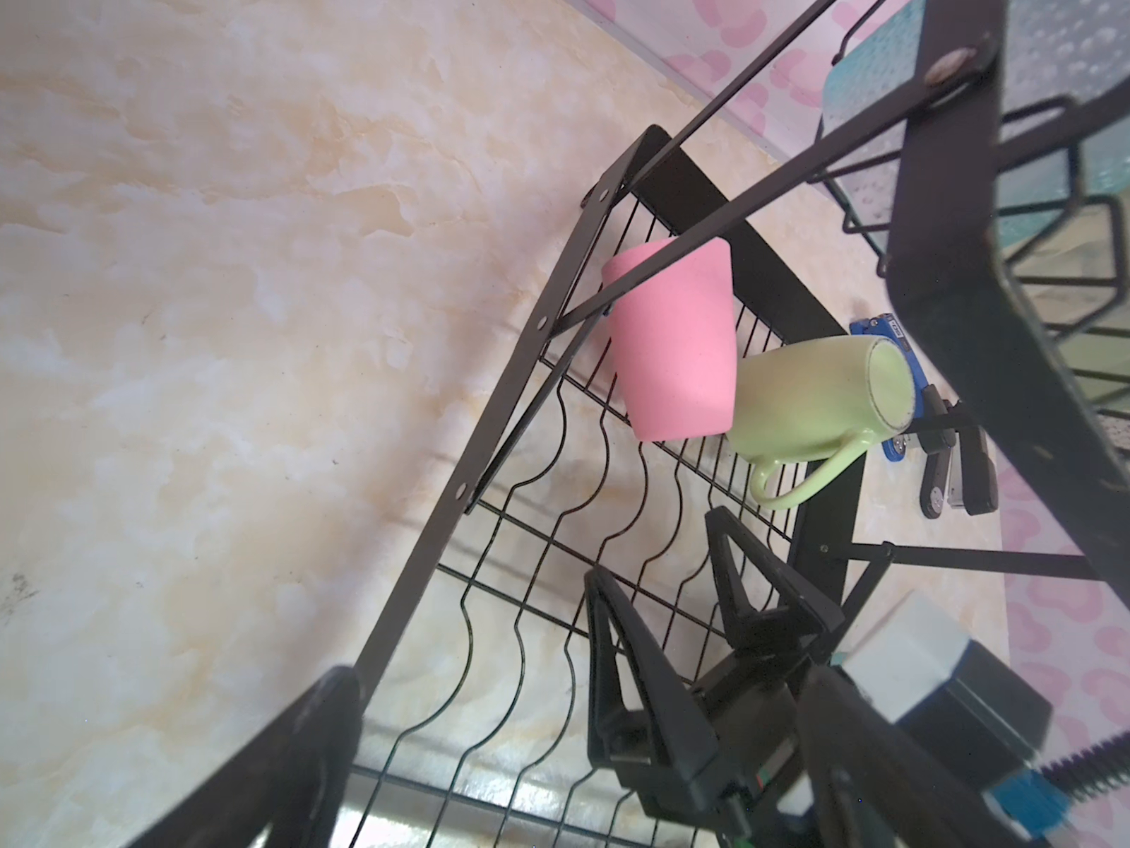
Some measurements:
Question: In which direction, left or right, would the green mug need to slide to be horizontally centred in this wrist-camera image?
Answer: Left.

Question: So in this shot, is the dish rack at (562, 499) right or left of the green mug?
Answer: Left.

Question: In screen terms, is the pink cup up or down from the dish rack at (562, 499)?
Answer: Up.

